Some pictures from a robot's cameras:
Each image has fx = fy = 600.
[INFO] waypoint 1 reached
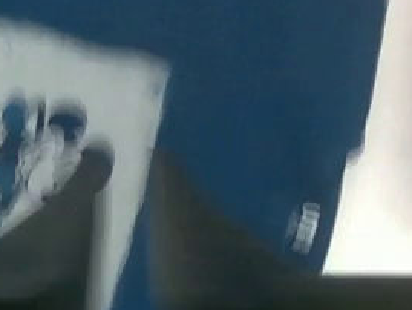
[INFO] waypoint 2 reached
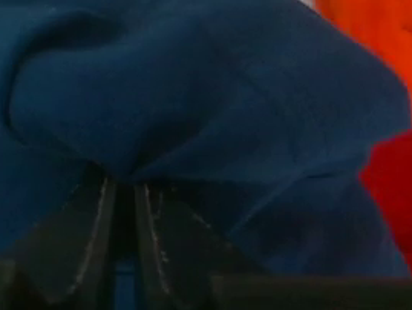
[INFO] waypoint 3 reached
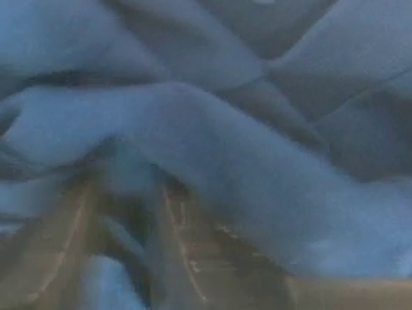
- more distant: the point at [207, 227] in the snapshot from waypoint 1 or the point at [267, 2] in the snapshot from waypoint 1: The point at [267, 2] in the snapshot from waypoint 1
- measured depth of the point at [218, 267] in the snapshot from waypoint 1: 82 mm
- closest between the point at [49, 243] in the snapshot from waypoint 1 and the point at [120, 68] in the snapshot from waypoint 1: The point at [49, 243] in the snapshot from waypoint 1
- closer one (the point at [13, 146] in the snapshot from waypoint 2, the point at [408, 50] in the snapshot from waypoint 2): The point at [13, 146] in the snapshot from waypoint 2
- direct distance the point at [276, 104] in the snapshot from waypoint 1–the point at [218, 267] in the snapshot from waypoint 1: 343 mm
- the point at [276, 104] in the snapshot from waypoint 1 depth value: 418 mm
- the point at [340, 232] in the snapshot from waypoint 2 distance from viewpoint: 147 mm
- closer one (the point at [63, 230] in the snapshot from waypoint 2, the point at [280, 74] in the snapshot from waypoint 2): The point at [63, 230] in the snapshot from waypoint 2
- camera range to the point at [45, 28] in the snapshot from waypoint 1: 394 mm
